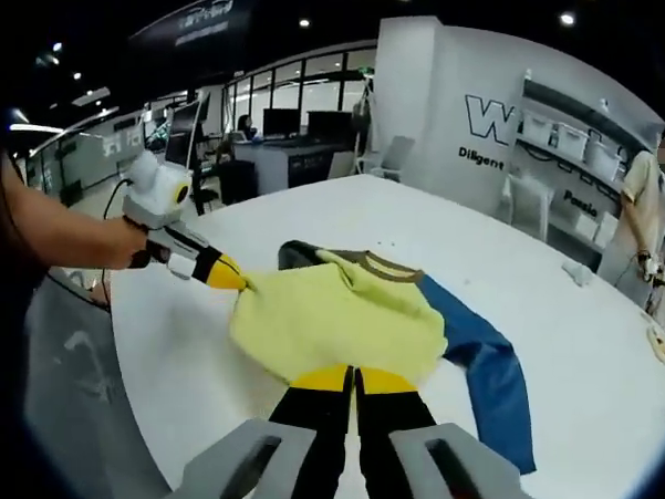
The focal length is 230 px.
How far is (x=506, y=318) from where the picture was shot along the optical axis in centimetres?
34.4

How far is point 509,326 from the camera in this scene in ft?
1.061

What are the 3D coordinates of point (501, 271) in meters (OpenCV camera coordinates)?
(0.431, 0.053, 0.482)

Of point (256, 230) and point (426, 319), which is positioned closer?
point (426, 319)

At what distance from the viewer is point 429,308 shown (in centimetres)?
33.1

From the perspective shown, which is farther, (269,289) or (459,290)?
(459,290)

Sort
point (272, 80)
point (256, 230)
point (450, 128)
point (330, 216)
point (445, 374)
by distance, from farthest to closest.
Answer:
point (272, 80)
point (450, 128)
point (330, 216)
point (256, 230)
point (445, 374)

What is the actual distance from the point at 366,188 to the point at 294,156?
1.497m

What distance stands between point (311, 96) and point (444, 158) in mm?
2852

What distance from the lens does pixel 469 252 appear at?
54.6 centimetres

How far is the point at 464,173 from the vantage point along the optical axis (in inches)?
86.03

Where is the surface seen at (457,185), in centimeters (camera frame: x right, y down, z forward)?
(138.8, -73.7, 228.5)

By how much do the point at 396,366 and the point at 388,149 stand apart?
240.0 centimetres

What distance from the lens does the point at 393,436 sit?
48 millimetres

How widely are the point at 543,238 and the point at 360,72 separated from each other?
3.595 metres

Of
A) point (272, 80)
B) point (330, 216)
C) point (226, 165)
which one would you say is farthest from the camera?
point (272, 80)

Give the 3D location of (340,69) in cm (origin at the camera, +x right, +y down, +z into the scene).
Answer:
(7.5, -307.0, 309.9)

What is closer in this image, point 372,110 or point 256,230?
point 256,230

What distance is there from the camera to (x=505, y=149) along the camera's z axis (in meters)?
1.772

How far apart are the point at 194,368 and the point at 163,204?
0.692 feet

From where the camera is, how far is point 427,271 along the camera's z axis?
0.464m

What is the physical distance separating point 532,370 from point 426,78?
2620 mm

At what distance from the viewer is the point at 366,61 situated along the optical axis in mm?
2768
